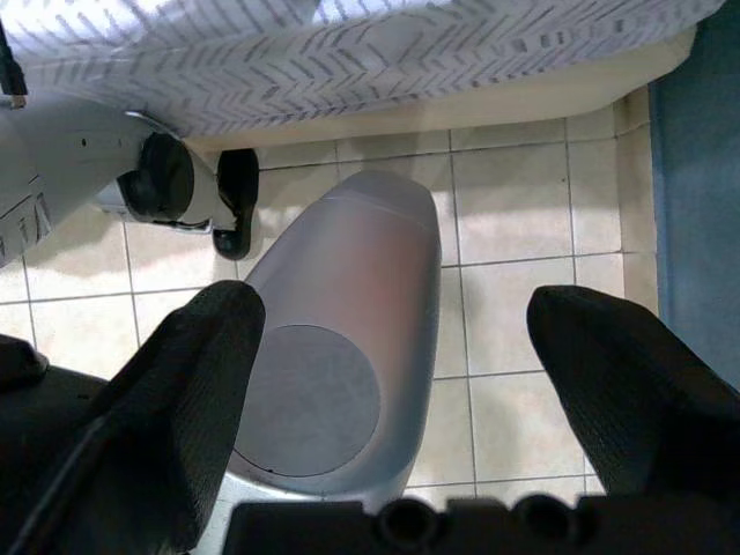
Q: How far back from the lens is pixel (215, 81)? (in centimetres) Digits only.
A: 39.4
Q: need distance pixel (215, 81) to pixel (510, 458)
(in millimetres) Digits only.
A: 729
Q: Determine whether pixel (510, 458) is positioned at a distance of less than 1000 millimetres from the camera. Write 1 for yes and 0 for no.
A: 1
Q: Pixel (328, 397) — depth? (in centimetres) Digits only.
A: 15.5
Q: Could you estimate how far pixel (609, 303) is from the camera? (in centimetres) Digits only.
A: 8.6
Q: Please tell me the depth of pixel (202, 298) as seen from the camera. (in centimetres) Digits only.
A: 9.0
